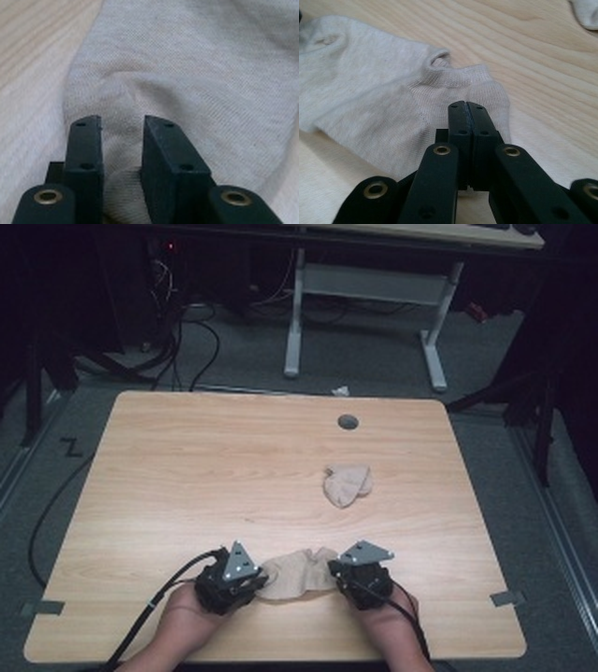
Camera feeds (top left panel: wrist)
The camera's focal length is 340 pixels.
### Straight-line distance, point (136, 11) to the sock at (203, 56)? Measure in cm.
The distance is about 4 cm.

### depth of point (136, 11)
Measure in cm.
14 cm, roughly.

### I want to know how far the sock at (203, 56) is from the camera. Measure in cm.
About 13 cm from the camera.

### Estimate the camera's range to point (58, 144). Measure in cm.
Roughly 12 cm from the viewpoint.

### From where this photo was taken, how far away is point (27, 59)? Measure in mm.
133 mm, roughly.

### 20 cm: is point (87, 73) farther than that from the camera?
No

